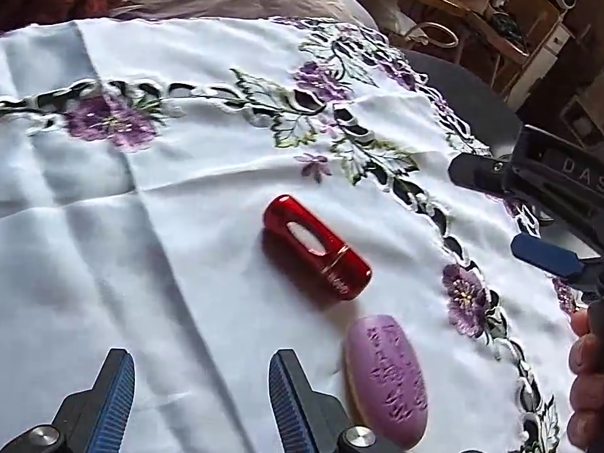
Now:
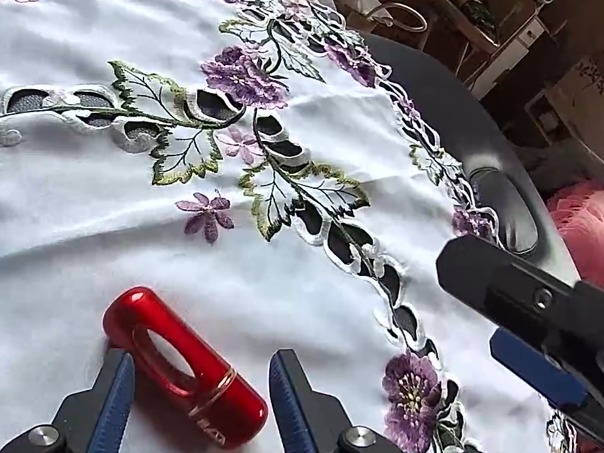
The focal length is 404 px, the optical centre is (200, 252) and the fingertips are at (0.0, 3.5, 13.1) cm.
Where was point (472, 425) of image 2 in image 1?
[514, 328]
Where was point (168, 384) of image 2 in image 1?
[308, 255]
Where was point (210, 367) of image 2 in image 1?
[335, 243]
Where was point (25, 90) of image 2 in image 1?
[176, 83]
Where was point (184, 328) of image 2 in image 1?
[316, 220]
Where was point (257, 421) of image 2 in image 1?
[366, 278]
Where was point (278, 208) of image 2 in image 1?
[357, 166]
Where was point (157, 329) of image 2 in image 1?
[298, 220]
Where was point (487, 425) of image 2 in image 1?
[526, 332]
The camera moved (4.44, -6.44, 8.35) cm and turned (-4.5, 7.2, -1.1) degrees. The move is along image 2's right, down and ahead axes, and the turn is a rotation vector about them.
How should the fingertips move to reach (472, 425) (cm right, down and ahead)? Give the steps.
Same point in image 1: (514, 328)
Lens distortion: too large to triangulate
Depth: about 19.3 cm
Right of the camera: about 17.0 cm
Down from the camera: about 10.8 cm
From the fingertips = (right, down, depth) - fingertips = (17.0, 10.8, 19.3) - (0.0, 3.5, 13.1) = (17.0, 7.3, 6.2) cm
Between the fingers? no
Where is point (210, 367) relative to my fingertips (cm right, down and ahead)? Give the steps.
Same point in image 1: (335, 243)
Lens distortion: small
With the camera's turn undone = (335, 243) rotated by (4.5, -7.2, 1.1) degrees = (281, 214)
Shift in y = 214 - 367 = -153 px
Pixels from centre = 214 - 252 = -38 px
Depth = (focal length * move down - pixels from centre * move ahead) / shift = (404 * (-6.44) - (-38) * 8.35) / (-153) = (-2601.76 - (-317.3)) / (-153) = -2284.46 / (-153) = 14.9 cm
Right of the camera: about 0.4 cm
Down from the camera: about 4.4 cm
From the fingertips = (right, down, depth) - fingertips = (0.4, 4.4, 14.9) - (0.0, 3.5, 13.1) = (0.4, 0.9, 1.8) cm
Between the fingers? no
